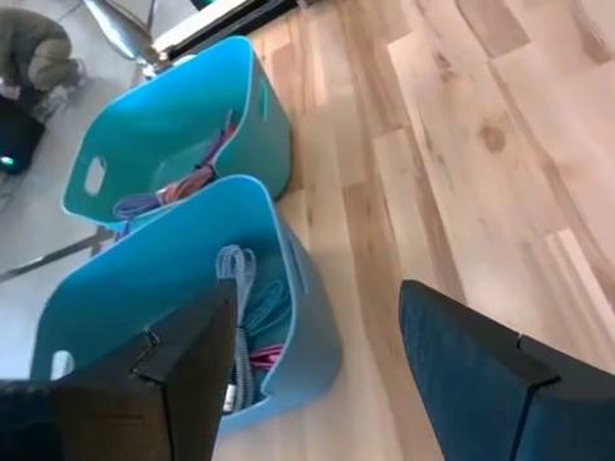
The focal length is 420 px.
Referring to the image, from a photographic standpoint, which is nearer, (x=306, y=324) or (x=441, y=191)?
(x=306, y=324)

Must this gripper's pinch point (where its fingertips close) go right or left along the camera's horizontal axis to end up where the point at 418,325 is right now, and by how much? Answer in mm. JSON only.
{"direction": "right", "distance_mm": 21}

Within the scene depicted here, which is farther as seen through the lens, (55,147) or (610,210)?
(55,147)

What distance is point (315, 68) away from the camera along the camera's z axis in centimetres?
58.2

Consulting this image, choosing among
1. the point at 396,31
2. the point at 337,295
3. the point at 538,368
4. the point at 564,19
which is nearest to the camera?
the point at 538,368

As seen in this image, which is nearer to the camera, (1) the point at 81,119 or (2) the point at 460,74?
(2) the point at 460,74

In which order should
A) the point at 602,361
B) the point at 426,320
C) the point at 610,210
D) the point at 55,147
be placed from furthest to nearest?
the point at 55,147
the point at 610,210
the point at 602,361
the point at 426,320

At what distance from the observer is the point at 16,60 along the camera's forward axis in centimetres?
322.8

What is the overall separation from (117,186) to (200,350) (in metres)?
0.559

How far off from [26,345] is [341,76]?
2196 millimetres

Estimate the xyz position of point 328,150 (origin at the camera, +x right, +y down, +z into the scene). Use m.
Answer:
(0.024, -0.094, 0.492)

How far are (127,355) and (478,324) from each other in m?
0.064

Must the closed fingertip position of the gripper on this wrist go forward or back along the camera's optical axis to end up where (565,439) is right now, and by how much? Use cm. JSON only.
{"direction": "back", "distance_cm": 5.5}

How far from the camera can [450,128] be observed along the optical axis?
427 millimetres

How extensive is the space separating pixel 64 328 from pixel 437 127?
1.422ft

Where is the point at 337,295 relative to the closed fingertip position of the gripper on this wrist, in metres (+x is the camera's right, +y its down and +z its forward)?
(0.024, 0.041, 0.283)

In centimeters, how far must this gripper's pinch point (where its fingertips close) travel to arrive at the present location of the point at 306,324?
17.9

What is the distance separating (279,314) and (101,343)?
8.01 inches

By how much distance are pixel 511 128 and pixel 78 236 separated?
2.376 metres

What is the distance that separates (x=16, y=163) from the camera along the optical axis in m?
3.047

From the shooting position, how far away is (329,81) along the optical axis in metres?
0.554

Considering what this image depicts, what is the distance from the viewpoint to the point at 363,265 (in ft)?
1.298

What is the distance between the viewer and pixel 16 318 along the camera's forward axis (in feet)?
7.050

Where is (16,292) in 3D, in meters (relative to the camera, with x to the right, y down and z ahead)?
(-1.678, 0.359, 2.276)

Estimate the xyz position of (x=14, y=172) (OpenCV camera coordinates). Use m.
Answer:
(-2.278, -0.454, 3.085)

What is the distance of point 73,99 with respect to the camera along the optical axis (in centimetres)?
335.4

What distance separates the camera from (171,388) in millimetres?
58
